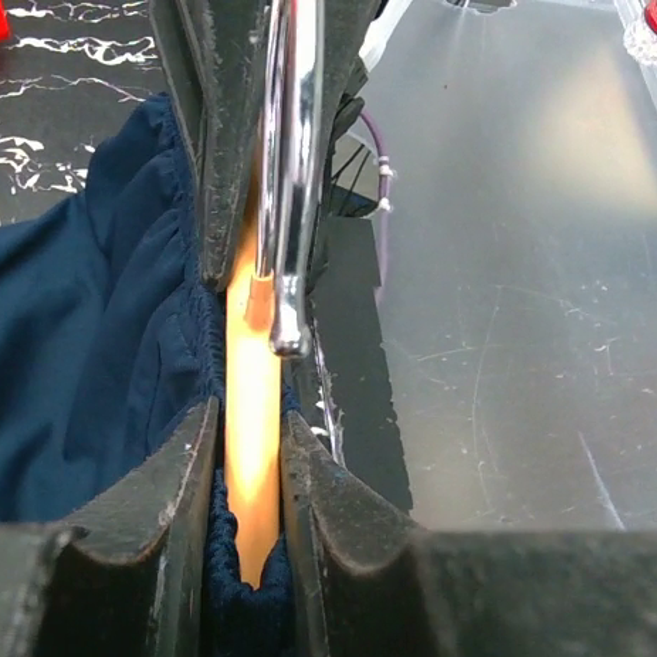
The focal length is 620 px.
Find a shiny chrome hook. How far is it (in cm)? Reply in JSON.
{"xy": [291, 114], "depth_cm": 11.2}
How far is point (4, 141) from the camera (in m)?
0.47
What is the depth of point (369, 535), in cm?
7.4
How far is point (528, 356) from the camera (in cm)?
51.7
